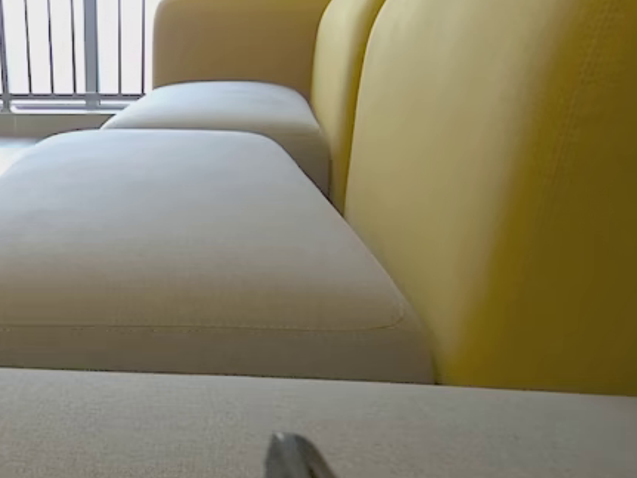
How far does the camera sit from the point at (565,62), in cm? It's roughly 65.0 centimeters from the lens.
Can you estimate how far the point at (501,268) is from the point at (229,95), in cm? Close to 176.4 centimeters.
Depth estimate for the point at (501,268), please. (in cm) Maybe 68.4 centimeters.
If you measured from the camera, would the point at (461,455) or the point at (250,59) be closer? The point at (461,455) is closer to the camera.
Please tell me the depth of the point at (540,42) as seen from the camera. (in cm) Looks like 67.5 centimeters.
